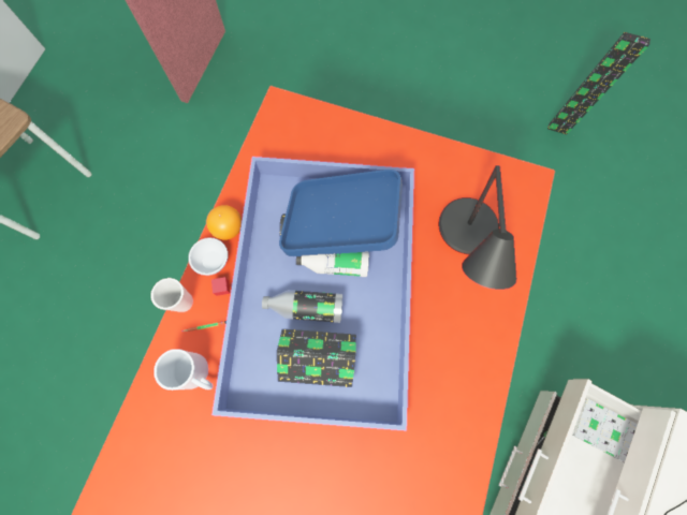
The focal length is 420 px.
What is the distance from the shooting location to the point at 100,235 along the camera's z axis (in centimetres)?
199.8

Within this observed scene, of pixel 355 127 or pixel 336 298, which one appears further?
pixel 355 127

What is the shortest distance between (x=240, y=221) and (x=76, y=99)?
183.7 cm

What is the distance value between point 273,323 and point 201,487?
37.3cm

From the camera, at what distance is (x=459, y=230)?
3.422 ft

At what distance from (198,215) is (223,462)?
138.4cm

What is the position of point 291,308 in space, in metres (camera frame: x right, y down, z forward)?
(-0.116, 0.114, 0.932)

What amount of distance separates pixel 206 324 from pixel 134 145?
5.130 ft

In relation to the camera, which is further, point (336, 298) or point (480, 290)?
point (480, 290)

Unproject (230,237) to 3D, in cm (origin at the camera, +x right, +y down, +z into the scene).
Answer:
(-27.4, -4.8, 100.8)

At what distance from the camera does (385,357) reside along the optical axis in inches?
38.02

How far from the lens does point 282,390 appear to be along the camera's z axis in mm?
942

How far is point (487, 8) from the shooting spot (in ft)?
7.98

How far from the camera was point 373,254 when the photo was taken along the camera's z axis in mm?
1037

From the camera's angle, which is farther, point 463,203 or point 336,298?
point 463,203

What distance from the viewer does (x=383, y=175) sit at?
959 millimetres

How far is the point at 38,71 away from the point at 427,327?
8.325 ft

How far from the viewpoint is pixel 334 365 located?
0.87 m

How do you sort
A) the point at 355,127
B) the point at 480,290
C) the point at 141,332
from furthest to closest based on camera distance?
1. the point at 141,332
2. the point at 355,127
3. the point at 480,290

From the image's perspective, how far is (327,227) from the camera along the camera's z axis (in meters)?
0.94

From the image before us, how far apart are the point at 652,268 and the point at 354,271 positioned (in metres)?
1.77

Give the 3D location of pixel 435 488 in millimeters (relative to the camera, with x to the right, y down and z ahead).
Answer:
(196, 494, 892)

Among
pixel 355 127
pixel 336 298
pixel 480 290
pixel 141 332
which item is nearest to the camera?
pixel 336 298
